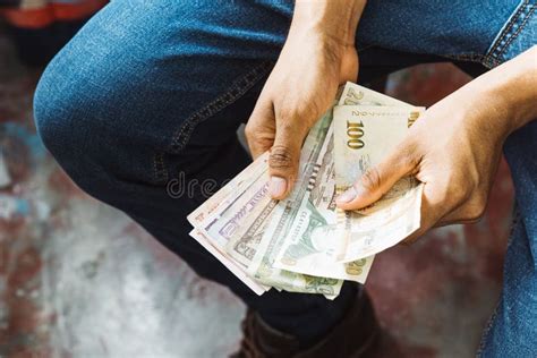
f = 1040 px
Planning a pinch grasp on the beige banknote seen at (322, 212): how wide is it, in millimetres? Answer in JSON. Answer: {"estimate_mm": 78}
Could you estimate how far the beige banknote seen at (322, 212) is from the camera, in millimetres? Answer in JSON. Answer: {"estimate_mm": 772}
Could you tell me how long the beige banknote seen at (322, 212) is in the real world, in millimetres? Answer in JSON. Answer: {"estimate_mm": 143}
